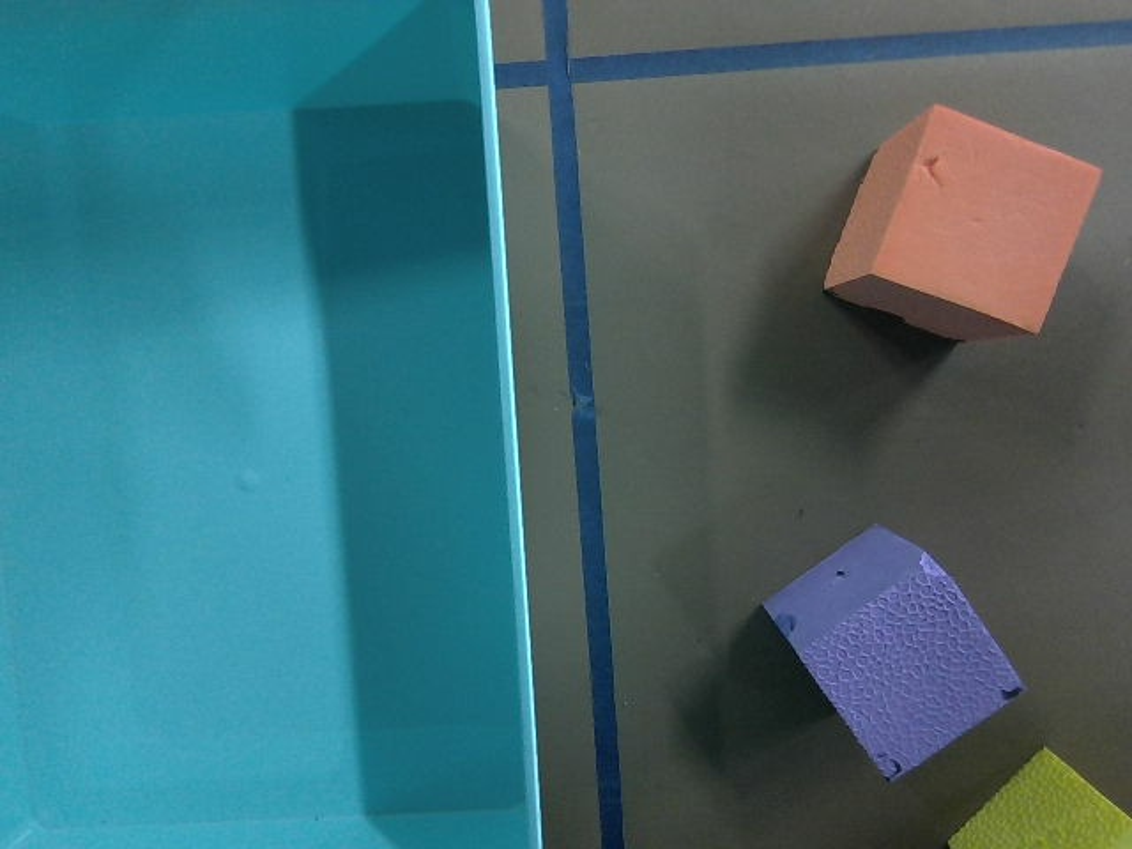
width of the orange block?
[A] 16 cm [B] 33 cm [C] 8 cm

[C]

